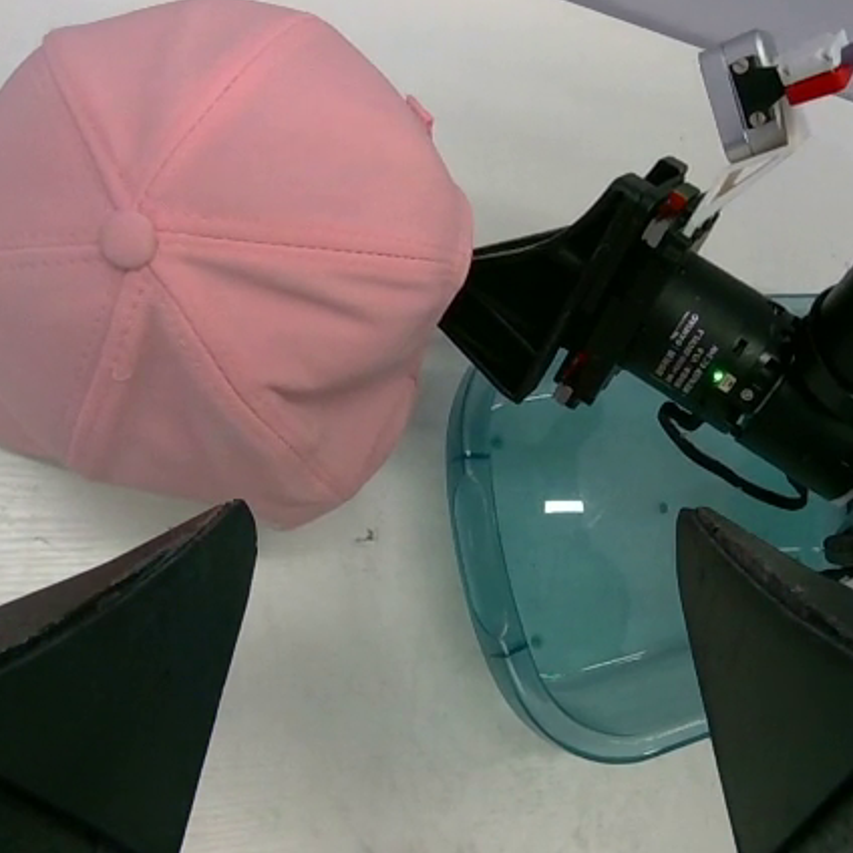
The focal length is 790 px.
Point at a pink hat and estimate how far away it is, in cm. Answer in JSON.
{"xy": [180, 276], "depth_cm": 21.4}
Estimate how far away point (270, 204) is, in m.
0.219
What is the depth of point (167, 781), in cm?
11.0
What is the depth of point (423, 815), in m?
0.445
